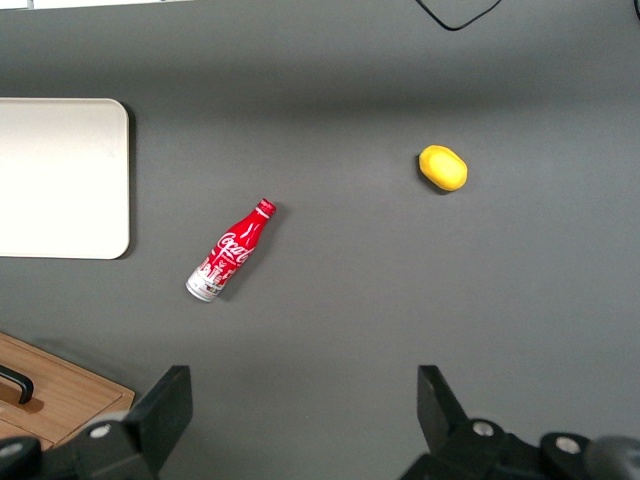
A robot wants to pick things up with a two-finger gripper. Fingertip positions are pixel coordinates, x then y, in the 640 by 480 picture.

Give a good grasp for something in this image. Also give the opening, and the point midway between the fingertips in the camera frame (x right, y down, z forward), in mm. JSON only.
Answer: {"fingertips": [[217, 235], [251, 264]], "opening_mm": 73, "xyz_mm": [-147, 16, 629]}

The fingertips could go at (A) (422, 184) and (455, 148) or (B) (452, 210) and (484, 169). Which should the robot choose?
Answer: A

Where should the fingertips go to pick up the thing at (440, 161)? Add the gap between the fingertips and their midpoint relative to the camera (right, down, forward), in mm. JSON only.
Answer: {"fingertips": [[426, 186], [456, 150]], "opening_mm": 74, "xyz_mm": [186, -115, 613]}

